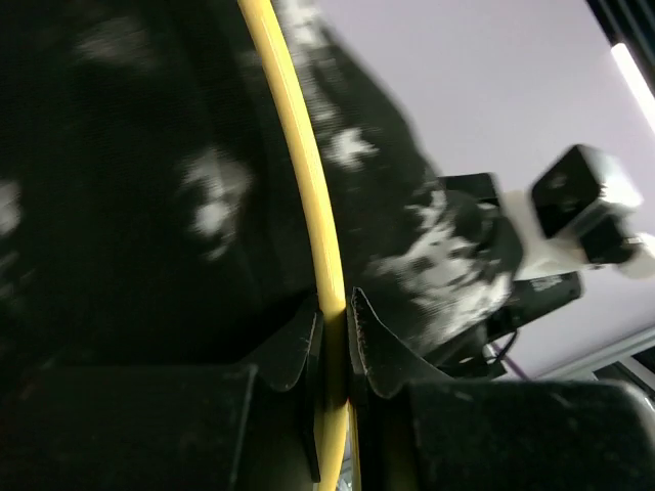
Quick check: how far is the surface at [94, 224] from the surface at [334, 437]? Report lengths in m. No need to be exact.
0.09 meters
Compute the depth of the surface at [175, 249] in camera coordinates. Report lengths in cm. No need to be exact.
12 centimeters
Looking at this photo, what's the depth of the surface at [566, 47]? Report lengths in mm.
751 millimeters
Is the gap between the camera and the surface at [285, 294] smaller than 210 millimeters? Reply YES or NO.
YES
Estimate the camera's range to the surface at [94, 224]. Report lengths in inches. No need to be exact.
4 inches
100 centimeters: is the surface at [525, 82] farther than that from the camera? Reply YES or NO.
NO
